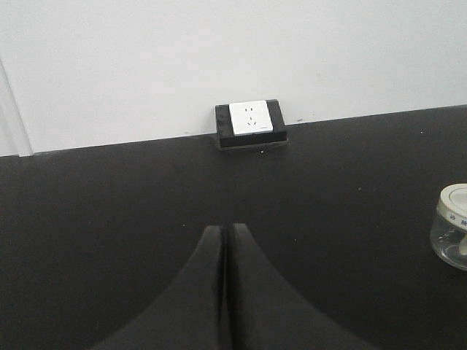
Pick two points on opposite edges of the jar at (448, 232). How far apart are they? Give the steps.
Physical size: about 8.8 cm
Edges: (448, 187), (448, 262)
Apparent size = 262 - 187 = 75 px
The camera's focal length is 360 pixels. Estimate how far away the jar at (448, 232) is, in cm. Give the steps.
Depth = focal length * physical size / apparent size = 360 * 8.8 / 75 = 42.2 cm
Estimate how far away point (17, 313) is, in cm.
41.3
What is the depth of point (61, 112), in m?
0.79
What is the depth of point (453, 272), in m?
0.42
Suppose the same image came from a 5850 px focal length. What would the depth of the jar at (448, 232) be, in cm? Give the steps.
Depth = focal length * physical size / apparent size = 5850 * 8.8 / 75 = 686.4 cm
